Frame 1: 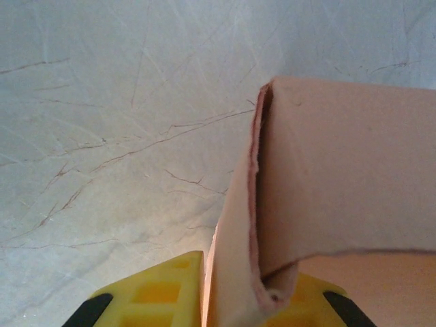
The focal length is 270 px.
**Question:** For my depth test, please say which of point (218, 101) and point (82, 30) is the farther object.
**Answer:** The more distant is point (218, 101).

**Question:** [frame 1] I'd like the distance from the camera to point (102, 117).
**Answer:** It's about 0.08m away.

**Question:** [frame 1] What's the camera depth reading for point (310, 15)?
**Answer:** Its depth is about 0.10m.

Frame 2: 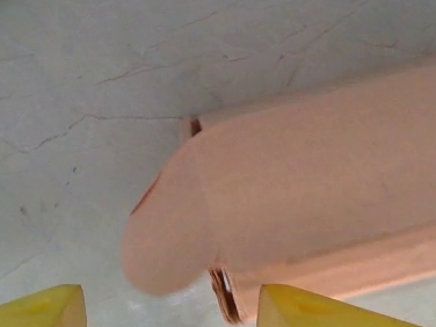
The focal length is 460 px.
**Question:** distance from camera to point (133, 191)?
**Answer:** I'd estimate 0.21m.

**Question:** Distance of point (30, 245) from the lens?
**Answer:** Approximately 0.21m.

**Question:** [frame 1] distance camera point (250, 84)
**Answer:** The camera is 0.10m from point (250, 84).

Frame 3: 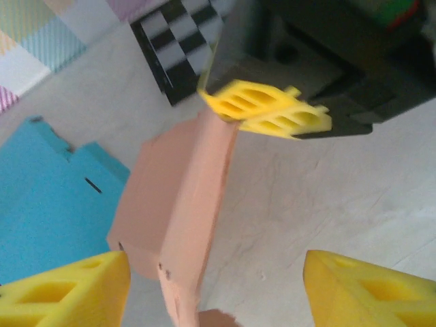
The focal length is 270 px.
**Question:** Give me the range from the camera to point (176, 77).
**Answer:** It's roughly 0.41m from the lens.

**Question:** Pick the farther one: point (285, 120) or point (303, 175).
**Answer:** The more distant is point (303, 175).

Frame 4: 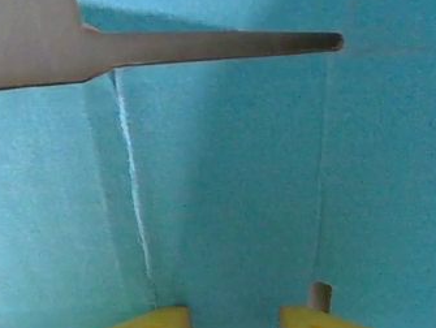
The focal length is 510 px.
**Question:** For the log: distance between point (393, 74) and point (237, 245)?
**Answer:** Roughly 0.04m.

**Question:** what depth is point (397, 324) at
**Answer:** It's roughly 0.10m from the lens.

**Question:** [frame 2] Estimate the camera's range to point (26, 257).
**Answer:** It's 0.21m away.

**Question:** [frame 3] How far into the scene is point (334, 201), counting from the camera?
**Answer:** Point (334, 201) sits about 0.33m away.

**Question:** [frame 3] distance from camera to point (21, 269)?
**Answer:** Looks like 0.38m.

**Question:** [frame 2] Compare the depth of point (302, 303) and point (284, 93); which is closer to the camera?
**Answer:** The closer one is point (302, 303).

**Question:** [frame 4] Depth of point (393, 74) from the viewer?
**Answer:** About 0.07m from the camera.

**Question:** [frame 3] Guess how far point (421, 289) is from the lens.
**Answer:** Close to 0.06m.

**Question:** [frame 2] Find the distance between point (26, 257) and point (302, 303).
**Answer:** That's roughly 0.17m.

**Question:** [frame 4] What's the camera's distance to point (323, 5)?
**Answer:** I'd estimate 0.06m.

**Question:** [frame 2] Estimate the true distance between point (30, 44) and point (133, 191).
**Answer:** That's roughly 0.08m.

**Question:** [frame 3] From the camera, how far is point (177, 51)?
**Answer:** 0.43m from the camera.

